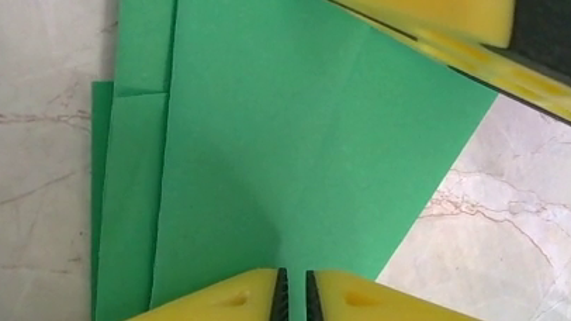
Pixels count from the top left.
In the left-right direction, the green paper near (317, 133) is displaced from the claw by 0.004 m right.
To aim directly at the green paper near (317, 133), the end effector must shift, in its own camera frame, up.
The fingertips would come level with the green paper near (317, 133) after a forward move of 0.018 m.
